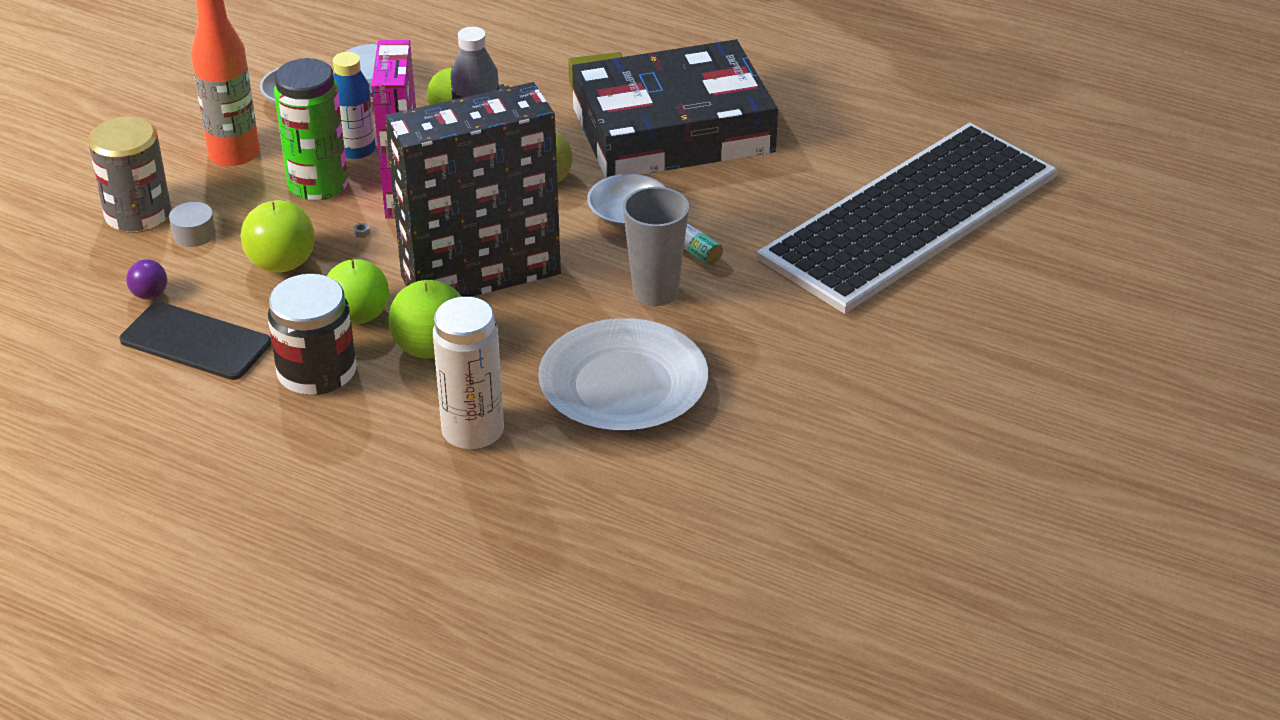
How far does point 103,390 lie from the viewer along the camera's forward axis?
211.5 centimetres

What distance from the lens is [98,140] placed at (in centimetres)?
225.8

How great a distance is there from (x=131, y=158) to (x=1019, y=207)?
98.1 cm

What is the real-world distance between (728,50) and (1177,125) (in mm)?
538

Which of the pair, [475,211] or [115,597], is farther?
[475,211]

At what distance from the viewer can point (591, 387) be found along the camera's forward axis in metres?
2.109

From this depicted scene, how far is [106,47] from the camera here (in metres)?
2.604

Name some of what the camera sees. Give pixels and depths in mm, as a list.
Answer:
- jar (310, 129): 2288 mm

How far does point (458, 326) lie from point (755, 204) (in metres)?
0.517

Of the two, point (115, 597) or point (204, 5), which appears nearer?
point (115, 597)

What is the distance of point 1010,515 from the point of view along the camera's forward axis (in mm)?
1975

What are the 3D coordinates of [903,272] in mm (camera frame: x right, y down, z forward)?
(284, -94, 2244)

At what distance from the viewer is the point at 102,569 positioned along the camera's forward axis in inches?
75.84

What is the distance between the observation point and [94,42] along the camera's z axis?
8.572 ft

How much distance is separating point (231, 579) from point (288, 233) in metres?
0.449

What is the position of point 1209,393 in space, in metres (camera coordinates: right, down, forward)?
(0.575, 0.034, 2.105)

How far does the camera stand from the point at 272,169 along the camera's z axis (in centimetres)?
240.5

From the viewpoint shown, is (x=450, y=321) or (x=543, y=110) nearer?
(x=450, y=321)
